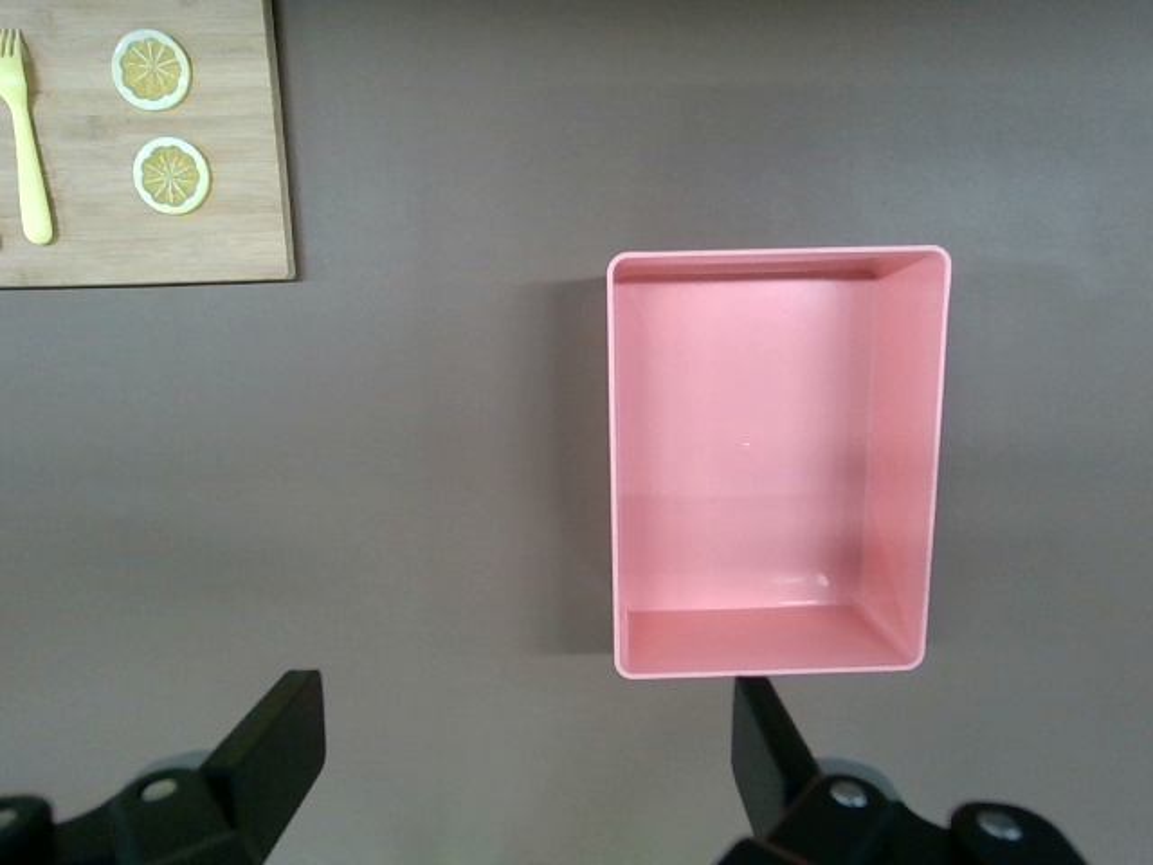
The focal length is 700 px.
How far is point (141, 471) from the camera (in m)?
0.606
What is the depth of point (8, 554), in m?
0.618
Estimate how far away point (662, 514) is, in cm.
61.4
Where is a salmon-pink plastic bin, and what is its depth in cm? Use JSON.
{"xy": [775, 373], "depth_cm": 59.4}
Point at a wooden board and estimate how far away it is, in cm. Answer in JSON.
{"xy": [114, 242], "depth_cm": 56.1}
